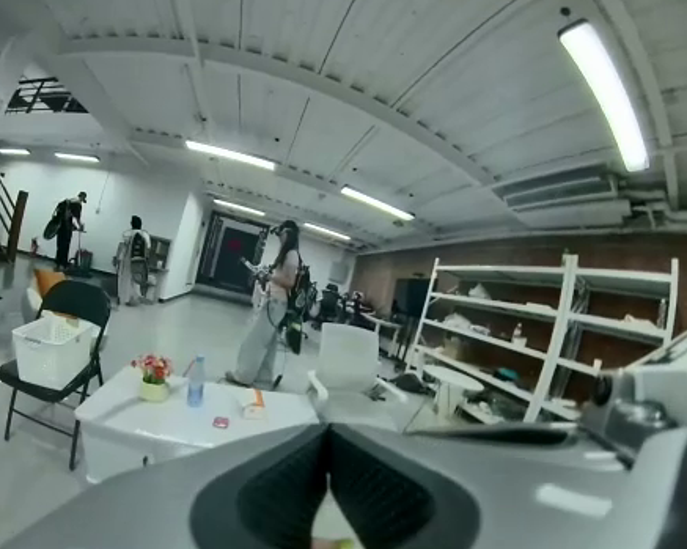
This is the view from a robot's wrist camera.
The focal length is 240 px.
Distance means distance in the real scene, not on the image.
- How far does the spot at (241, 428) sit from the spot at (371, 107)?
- Around 2.53 m.
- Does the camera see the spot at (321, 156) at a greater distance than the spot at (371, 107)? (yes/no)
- Yes.
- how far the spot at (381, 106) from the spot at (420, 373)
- Around 3.45 m.
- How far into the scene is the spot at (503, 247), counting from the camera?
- Around 3.32 m.
